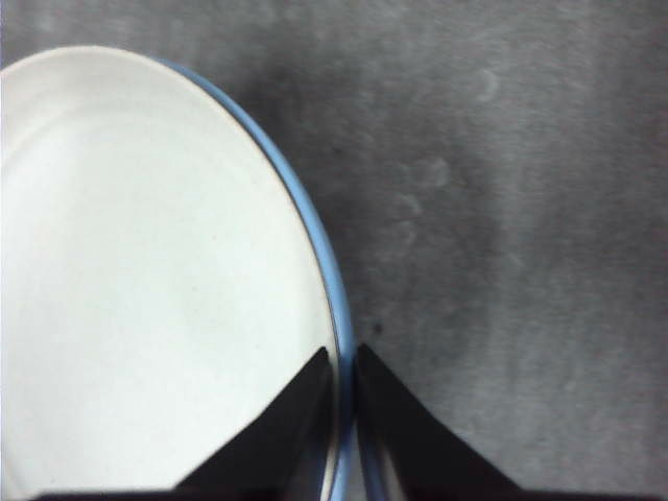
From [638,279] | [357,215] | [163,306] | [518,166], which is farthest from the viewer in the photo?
[357,215]

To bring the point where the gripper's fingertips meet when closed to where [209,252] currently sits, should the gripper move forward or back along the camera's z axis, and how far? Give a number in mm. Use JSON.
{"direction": "forward", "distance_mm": 23}

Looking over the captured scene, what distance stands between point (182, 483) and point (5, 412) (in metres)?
0.15

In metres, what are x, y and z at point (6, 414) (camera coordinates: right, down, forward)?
(-0.128, 0.063, 0.179)

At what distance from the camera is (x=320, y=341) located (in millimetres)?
125

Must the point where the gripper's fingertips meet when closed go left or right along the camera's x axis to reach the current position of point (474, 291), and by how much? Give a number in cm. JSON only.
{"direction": "right", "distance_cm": 5.4}

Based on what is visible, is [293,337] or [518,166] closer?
[293,337]

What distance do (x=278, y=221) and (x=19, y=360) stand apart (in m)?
0.12

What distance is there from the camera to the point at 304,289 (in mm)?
130

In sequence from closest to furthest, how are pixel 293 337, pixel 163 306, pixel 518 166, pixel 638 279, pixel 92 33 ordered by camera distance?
pixel 293 337 < pixel 163 306 < pixel 638 279 < pixel 518 166 < pixel 92 33

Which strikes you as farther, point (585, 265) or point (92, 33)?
point (92, 33)

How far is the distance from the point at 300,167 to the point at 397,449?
17.7 cm

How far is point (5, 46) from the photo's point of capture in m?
0.33

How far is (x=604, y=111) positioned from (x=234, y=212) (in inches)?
6.05

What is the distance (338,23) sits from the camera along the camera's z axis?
0.24 m

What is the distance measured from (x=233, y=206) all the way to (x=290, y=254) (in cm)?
2.4

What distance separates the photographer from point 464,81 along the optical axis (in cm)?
21.2

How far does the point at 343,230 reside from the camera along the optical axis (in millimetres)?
221

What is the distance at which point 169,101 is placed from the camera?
143mm

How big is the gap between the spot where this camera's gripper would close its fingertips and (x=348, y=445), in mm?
22

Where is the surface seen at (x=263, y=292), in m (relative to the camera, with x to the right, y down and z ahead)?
(-0.023, 0.013, 0.138)

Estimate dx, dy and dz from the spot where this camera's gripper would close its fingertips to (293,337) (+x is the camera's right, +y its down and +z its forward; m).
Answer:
(-0.015, -0.005, 0.009)

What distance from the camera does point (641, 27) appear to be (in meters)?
0.19

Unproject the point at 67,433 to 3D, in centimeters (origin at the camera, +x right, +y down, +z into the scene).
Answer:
(-10.0, 6.7, 17.2)

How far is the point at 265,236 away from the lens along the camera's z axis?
13.6 centimetres

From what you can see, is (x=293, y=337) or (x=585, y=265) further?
(x=585, y=265)
